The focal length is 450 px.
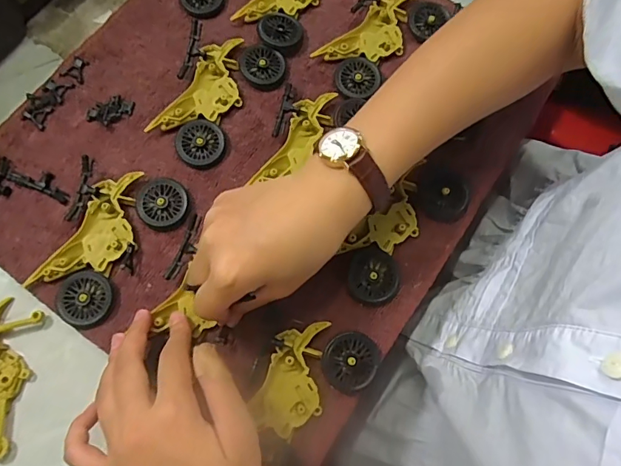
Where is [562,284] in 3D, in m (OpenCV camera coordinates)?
(0.128, 0.026, 0.232)

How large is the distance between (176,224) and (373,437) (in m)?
0.24

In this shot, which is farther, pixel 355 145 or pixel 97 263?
pixel 97 263

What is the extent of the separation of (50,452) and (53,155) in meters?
0.21

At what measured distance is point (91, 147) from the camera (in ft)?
1.13

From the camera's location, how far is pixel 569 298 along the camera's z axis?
0.22 m

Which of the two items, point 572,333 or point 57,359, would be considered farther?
point 57,359

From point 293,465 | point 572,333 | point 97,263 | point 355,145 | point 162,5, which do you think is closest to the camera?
point 572,333

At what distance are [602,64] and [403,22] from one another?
186 millimetres

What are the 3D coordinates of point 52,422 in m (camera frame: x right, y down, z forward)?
(-0.169, 0.123, 0.295)

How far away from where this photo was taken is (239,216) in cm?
25.7

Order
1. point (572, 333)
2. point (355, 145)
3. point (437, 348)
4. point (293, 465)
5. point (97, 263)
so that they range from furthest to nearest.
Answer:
point (437, 348) > point (97, 263) > point (293, 465) > point (355, 145) > point (572, 333)

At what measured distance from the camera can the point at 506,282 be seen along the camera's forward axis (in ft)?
1.03

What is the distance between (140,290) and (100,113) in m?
0.15

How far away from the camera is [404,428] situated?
1.182 feet

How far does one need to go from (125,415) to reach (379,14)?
35.3cm

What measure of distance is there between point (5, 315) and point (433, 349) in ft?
1.01

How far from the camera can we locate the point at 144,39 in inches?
14.70

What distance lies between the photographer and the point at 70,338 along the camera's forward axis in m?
0.31

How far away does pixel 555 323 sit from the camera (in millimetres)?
222

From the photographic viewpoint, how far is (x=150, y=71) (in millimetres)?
367

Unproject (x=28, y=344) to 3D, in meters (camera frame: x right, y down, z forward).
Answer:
(-0.193, 0.076, 0.308)

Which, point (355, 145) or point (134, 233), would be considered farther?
point (134, 233)
